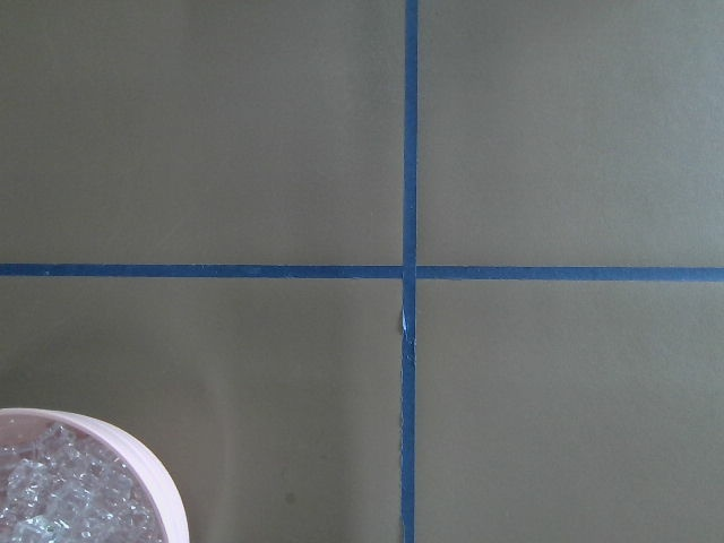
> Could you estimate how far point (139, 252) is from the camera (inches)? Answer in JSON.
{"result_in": 16}
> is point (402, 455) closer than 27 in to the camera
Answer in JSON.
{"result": true}
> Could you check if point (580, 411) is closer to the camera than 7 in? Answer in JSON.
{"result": false}
